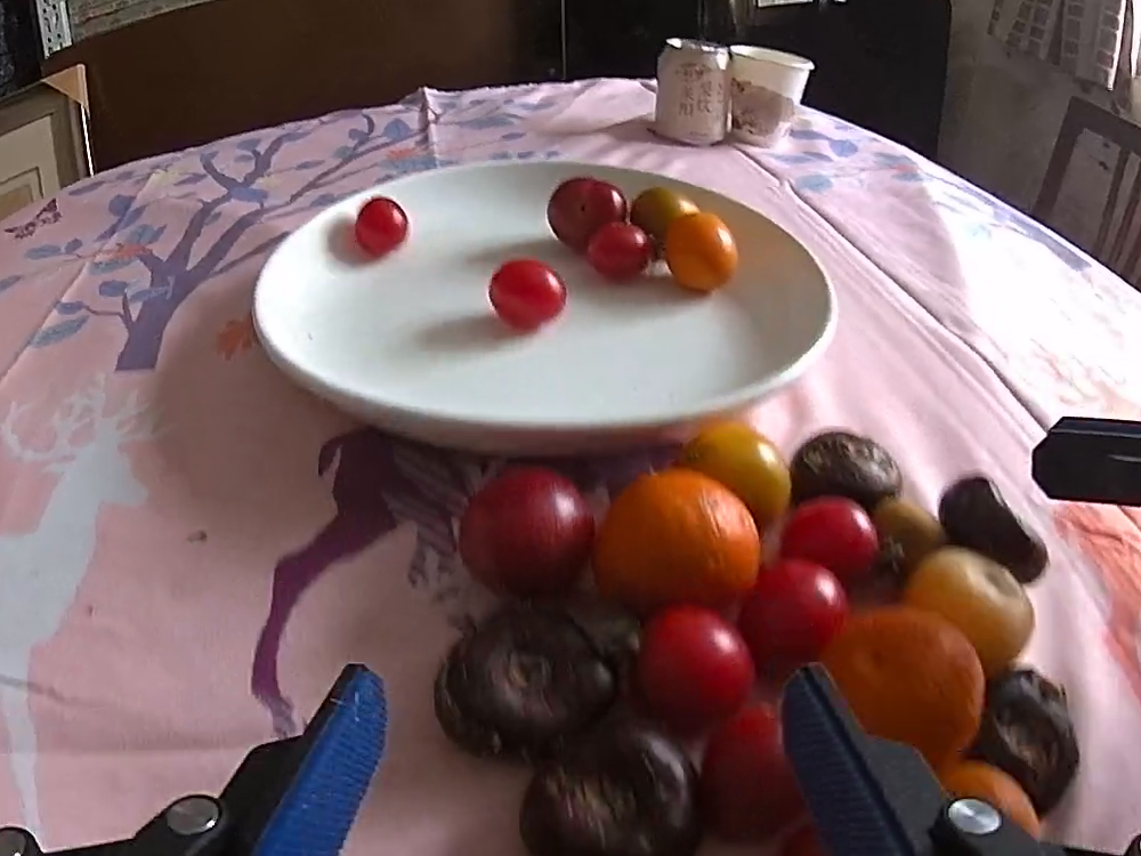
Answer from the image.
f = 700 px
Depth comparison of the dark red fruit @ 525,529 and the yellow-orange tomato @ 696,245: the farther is the yellow-orange tomato.
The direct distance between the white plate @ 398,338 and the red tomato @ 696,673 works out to twenty centimetres.
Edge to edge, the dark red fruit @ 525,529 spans four centimetres.
